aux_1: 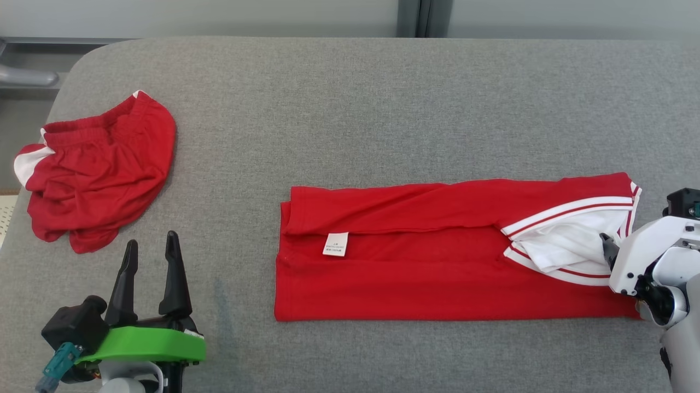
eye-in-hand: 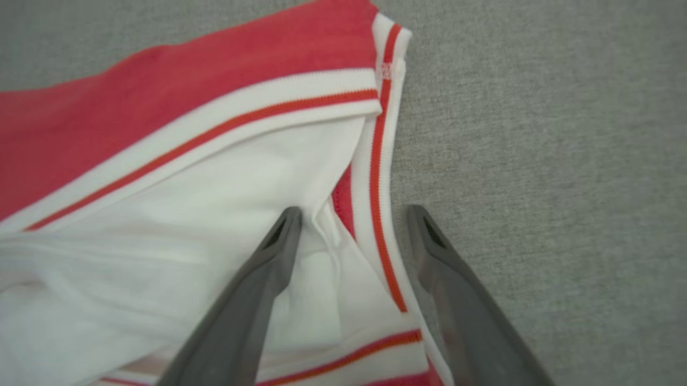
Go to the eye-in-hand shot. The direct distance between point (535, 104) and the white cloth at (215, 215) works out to 13 centimetres.
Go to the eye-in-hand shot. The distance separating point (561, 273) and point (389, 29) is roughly 11 centimetres.
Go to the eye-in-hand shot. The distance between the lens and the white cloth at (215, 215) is 10 centimetres.
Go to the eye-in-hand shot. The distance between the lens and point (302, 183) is 10 centimetres.
